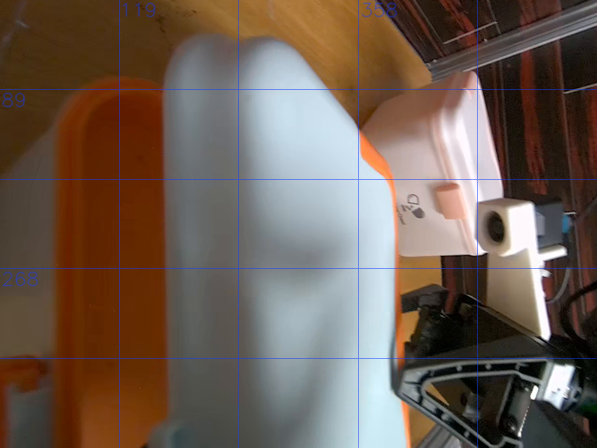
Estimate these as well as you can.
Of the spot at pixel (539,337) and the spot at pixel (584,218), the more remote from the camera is the spot at pixel (584,218).
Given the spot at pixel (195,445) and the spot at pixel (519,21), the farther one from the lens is the spot at pixel (519,21).
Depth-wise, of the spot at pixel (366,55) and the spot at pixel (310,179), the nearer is the spot at pixel (310,179).
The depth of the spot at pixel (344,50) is 46.7 centimetres.
